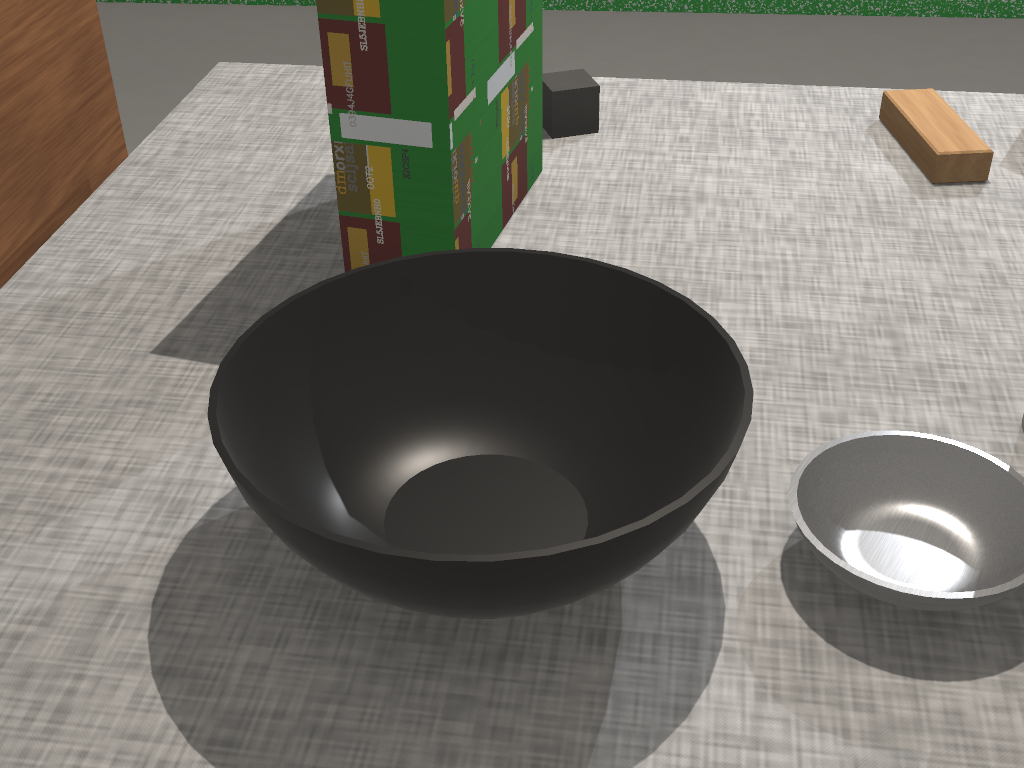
3D distance between the bowl @ [913, 518] and the block @ [935, 136] (centimetres) = 34.0
the point at [999, 265] camera depth (centimetres) = 65.0
the bowl @ [913, 518] z-depth (centimetres) = 48.0
the point at [999, 265] → the point at [547, 109] length (centimetres) = 29.6
the block @ [935, 136] distance from lens (centimetres) = 73.7
point-to-point distance the point at [165, 732]–the point at [434, 346] (centimetres) = 19.7
